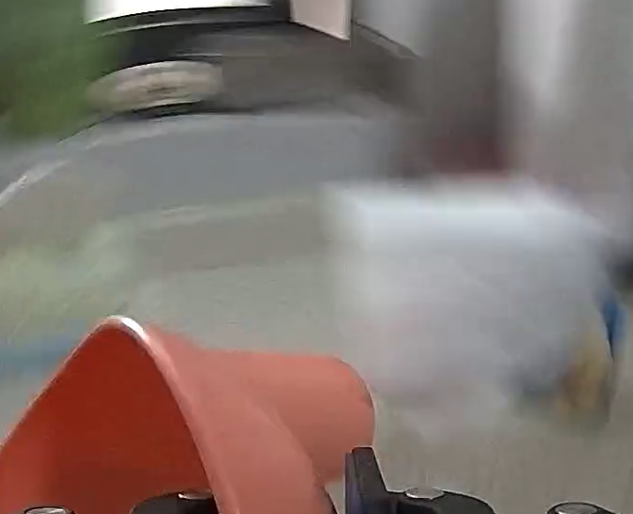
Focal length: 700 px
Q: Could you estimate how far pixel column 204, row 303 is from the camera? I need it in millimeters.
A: 455 millimeters.
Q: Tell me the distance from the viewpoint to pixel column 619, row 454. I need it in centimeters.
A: 31.5 centimeters.
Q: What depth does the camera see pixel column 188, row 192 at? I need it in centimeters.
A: 48.4 centimeters.
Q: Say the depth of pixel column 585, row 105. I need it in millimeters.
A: 396 millimeters.
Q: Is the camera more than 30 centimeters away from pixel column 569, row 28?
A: Yes.
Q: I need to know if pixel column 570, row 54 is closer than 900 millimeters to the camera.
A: Yes.
